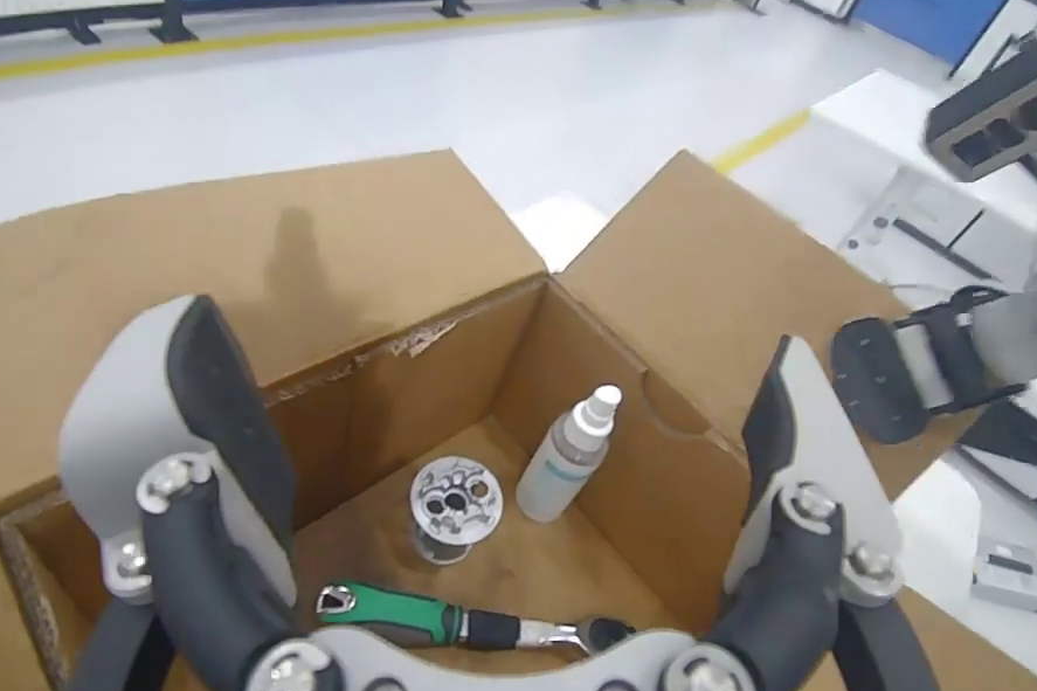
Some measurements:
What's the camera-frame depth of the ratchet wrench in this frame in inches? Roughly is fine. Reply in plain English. About 13 inches.
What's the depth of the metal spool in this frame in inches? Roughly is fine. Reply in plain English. About 14 inches.
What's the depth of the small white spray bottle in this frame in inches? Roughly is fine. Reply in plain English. About 14 inches.
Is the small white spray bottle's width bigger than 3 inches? no
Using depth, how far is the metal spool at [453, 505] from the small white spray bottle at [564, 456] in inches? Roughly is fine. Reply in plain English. About 3 inches apart.
